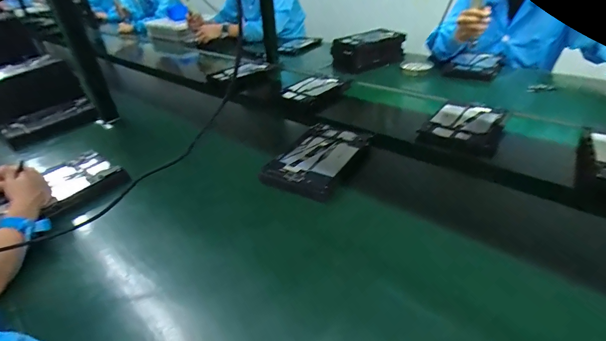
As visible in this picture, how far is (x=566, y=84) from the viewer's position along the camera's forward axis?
3.829 feet

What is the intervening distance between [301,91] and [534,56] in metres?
0.847

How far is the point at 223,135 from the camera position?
117.3 cm

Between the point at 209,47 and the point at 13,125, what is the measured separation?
3.343ft

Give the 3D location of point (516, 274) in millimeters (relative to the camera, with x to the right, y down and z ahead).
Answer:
(321, 157, 475)

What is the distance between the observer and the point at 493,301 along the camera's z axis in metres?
0.467

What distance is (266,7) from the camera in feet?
4.060

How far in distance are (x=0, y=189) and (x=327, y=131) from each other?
668 mm

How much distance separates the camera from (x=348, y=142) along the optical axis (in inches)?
27.77

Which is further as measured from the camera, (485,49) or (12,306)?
(485,49)

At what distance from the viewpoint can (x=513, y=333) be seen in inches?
16.80

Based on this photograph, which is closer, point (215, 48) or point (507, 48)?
point (507, 48)

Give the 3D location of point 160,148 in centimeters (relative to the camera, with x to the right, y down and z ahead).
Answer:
(-45.2, -7.1, 100.2)

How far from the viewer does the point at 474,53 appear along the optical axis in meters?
1.157

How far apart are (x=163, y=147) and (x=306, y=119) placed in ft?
1.535

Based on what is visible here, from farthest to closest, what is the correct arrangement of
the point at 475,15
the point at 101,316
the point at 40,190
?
the point at 475,15, the point at 40,190, the point at 101,316

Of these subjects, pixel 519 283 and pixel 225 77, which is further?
pixel 225 77

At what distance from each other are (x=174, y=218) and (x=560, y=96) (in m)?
1.108

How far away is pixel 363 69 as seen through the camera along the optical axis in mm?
1141

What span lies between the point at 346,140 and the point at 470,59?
2.458 ft

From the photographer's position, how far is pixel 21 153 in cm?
85.0

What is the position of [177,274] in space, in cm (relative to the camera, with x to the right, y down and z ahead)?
(-19.6, 16.4, 49.5)

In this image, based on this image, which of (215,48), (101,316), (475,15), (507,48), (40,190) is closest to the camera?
(101,316)
